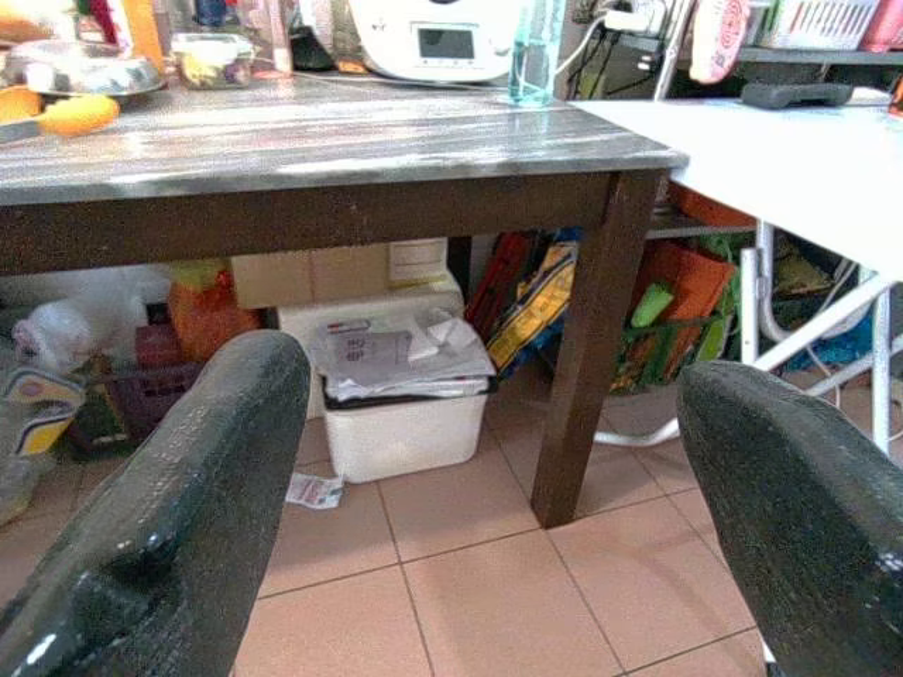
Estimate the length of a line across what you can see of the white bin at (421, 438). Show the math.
Physical size ≈ 28.6 cm
Edges: (329, 444), (478, 435)
Apparent size = √((478 − 329)² + (444 − 435)²) = 149 px
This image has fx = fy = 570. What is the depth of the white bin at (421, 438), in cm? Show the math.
Depth = focal length × physical size ÷ apparent size = 570 × 28.6 ÷ 149 = 109.4 cm
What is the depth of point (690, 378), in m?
0.10
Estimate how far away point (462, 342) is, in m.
1.08
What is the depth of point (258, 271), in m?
1.03
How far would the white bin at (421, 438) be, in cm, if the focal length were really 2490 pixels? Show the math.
Depth = focal length × physical size ÷ apparent size = 2490 × 28.6 ÷ 149 = 477.9 cm
